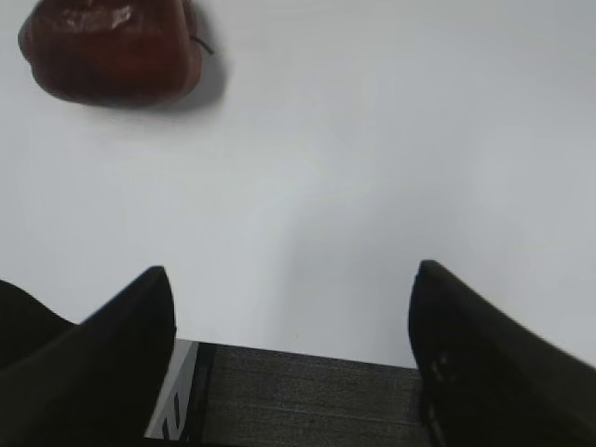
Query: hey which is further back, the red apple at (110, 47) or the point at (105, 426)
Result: The red apple at (110, 47).
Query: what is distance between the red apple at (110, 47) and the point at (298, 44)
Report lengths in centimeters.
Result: Approximately 10.8 centimeters.
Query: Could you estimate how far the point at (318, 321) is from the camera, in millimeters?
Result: Approximately 290 millimeters.
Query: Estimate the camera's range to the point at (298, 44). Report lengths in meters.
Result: Approximately 0.266 meters.
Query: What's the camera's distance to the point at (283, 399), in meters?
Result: Approximately 1.062 meters.
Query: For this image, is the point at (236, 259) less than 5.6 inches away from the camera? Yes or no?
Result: No.
